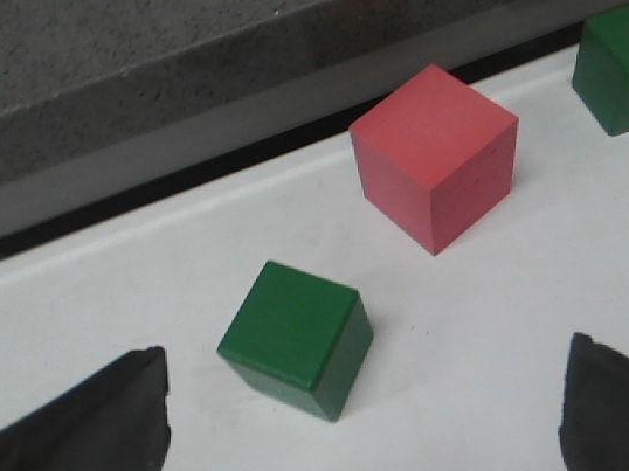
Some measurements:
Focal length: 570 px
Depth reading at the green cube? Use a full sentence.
In this image, the depth of the green cube is roughly 24.6 centimeters.
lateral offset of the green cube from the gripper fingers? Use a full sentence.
The left/right gap between the gripper fingers and the green cube measures 2.5 centimeters to the left.
